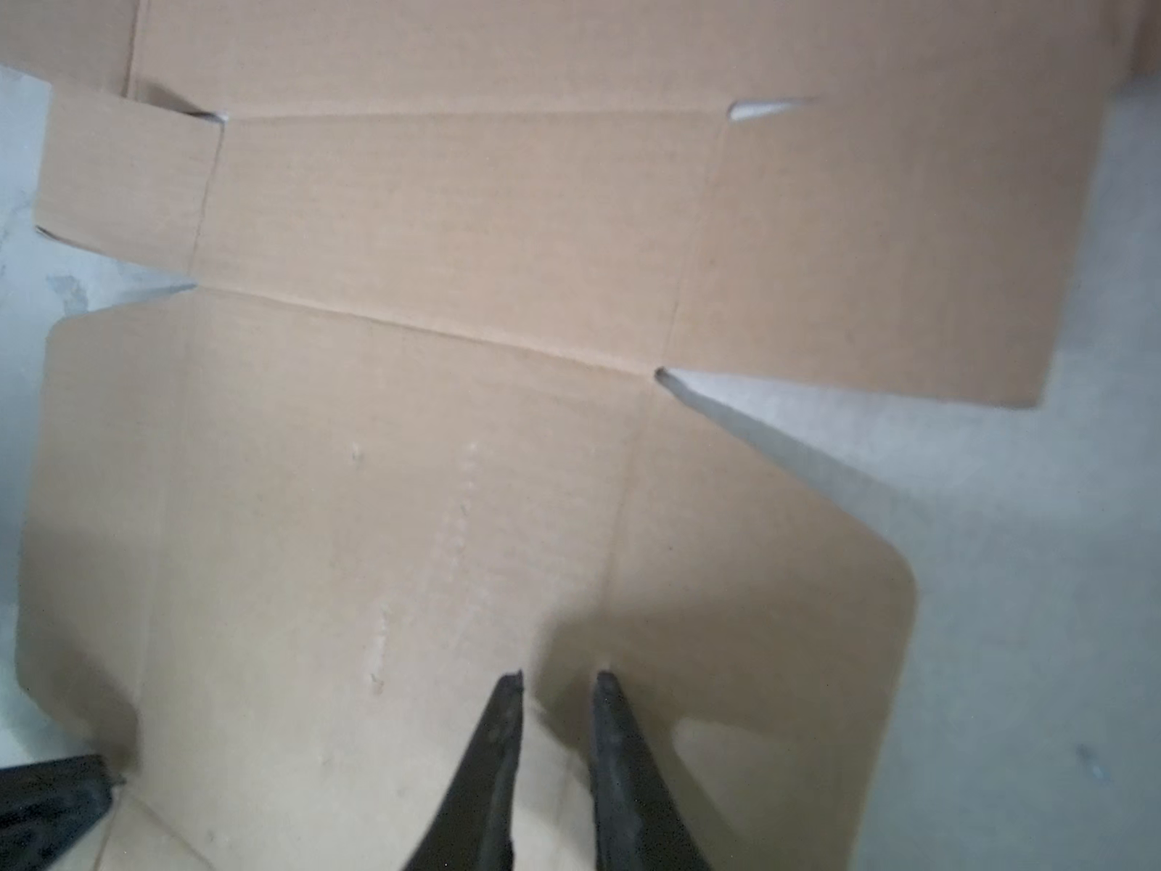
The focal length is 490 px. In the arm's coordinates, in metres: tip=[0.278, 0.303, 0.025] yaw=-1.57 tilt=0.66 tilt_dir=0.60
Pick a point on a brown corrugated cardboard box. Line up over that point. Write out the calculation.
Brown corrugated cardboard box: pixel (378, 488)
Where the gripper would land: (564, 694)
Error right in the image: about -0.048 m
Error up in the image: about 0.038 m
Image right, in the arm's axes = (cos(yaw), sin(yaw)) = (cos(-1.57), sin(-1.57)) = (0.001, -1.000)
Image up, in the arm's axes = (-sin(yaw), cos(yaw)) = (1.000, 0.001)
Move = error right * image right + error up * image up = -0.048 * (0.001, -1.000) + 0.038 * (1.000, 0.001) = (0.038, 0.048) m
Target = tip + move = (0.278, 0.303) + (0.038, 0.048) = (0.316, 0.351) m
Distance to move = sqrt(0.038^2 + 0.048^2) = 0.061 m
Lined up before the move (within 0.02 m)? 0.061 >= 0.02, so no
